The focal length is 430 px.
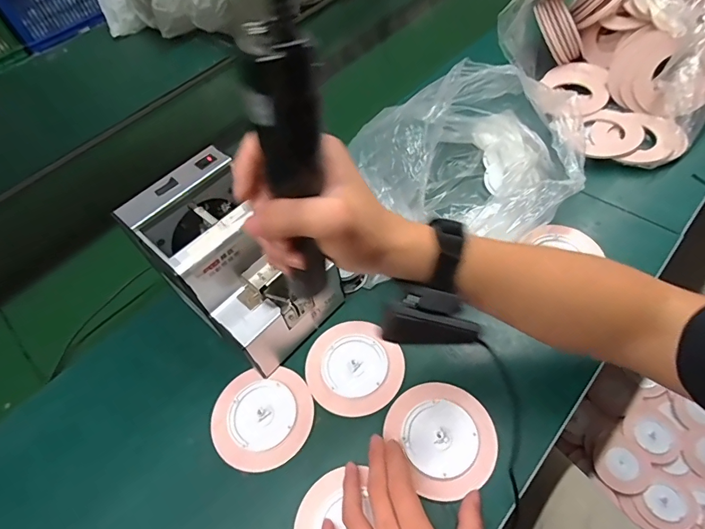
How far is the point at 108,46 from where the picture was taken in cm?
99.6

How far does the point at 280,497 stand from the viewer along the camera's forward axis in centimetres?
38.5

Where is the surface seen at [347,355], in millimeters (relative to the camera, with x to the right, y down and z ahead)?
(-5, 96, 450)

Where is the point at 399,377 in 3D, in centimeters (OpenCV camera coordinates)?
(4.8, 11.4, 43.1)

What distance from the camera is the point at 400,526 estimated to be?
322 mm

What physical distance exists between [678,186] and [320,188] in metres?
0.518

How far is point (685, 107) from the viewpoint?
55.4 centimetres

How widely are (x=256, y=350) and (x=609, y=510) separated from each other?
0.468 meters

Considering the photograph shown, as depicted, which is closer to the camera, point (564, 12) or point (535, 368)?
point (535, 368)

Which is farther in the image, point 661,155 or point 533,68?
point 533,68

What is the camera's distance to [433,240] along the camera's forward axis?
0.299m

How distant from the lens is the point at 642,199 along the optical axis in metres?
0.529

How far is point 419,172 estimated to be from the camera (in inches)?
16.08

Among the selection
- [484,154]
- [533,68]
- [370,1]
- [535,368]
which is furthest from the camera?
[370,1]

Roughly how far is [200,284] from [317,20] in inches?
33.67

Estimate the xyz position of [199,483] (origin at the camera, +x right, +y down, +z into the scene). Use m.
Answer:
(-0.144, 0.205, 0.400)

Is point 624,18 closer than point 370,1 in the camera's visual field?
Yes

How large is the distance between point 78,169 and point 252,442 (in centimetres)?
69.9

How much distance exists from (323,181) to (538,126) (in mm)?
405

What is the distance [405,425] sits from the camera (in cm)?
40.3

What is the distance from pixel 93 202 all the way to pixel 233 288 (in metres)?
0.595

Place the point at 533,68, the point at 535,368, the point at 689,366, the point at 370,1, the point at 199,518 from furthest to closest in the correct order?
1. the point at 370,1
2. the point at 533,68
3. the point at 535,368
4. the point at 199,518
5. the point at 689,366

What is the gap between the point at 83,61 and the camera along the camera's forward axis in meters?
1.003
